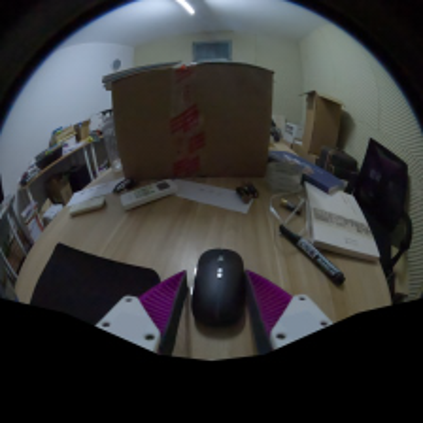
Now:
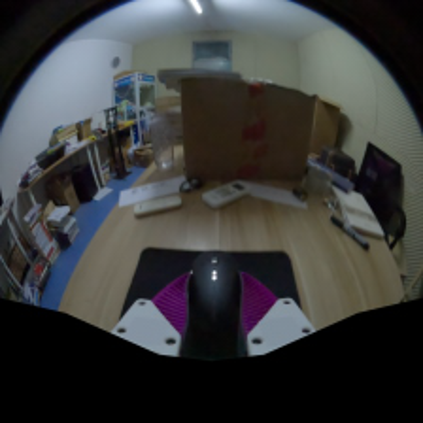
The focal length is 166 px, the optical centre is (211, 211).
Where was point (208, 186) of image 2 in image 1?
[141, 186]
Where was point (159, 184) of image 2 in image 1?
[103, 185]
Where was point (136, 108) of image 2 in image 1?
hidden
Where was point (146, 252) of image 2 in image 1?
[58, 246]
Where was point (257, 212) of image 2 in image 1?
[169, 215]
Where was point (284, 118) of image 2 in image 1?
[223, 99]
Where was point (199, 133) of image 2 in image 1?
[128, 131]
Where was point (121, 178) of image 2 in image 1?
hidden
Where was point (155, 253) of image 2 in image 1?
[61, 248]
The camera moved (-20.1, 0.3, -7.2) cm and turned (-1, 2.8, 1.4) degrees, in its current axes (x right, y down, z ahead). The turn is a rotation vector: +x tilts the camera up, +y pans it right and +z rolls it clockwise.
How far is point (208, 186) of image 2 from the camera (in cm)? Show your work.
In image 1: (141, 186)
Lens distortion: too large to triangulate
Depth by eye ≈ 47.2 cm
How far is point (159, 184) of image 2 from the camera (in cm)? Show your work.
In image 1: (103, 185)
Lens distortion: too large to triangulate
Depth by eye ≈ 48.7 cm
